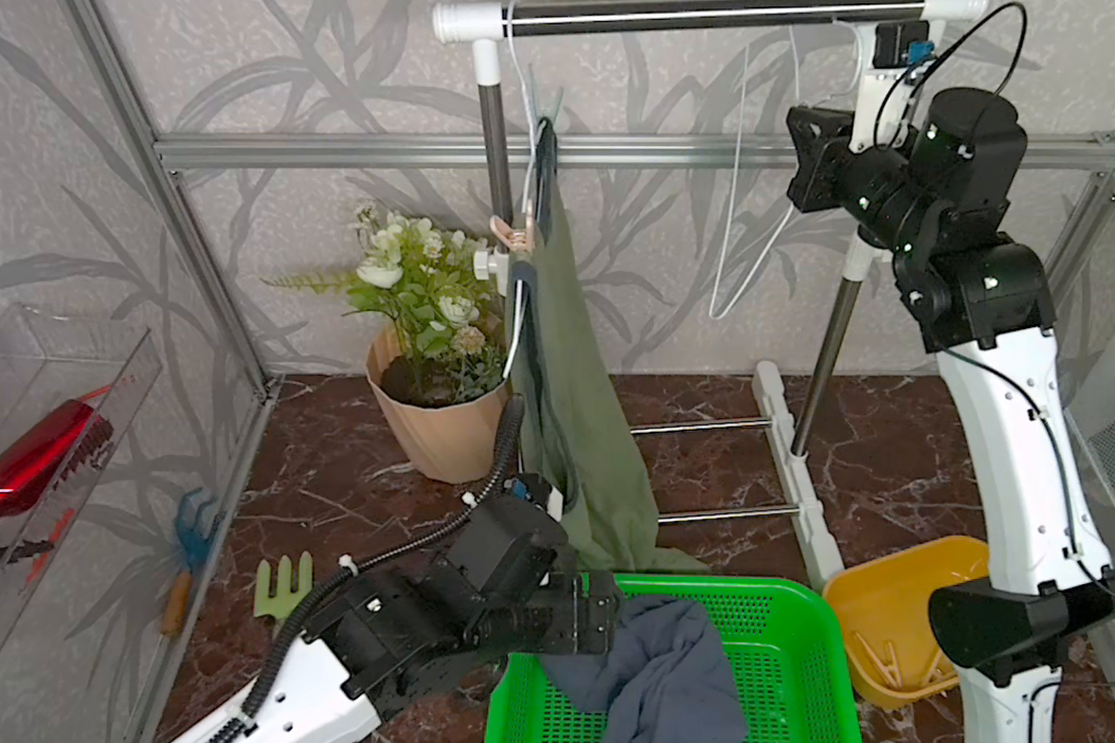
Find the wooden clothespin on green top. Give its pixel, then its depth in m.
(513, 240), 0.626 m
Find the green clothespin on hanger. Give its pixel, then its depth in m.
(557, 112), 0.841 m
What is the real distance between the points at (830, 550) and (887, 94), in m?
0.578
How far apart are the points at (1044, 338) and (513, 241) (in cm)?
39.6
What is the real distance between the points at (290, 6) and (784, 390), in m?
0.793
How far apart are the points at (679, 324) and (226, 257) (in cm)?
65.9
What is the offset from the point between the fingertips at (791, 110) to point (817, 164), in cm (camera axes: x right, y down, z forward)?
0.1, 7.7, -7.9
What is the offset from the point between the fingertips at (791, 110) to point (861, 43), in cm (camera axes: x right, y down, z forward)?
2.6, -0.4, -10.8
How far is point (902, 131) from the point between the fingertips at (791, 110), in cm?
13.0
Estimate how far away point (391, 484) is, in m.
1.103
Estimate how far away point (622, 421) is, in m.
1.050
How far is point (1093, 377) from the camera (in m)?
0.872
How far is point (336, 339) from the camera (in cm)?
121.2
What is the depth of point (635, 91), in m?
0.927
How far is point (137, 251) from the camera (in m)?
0.968
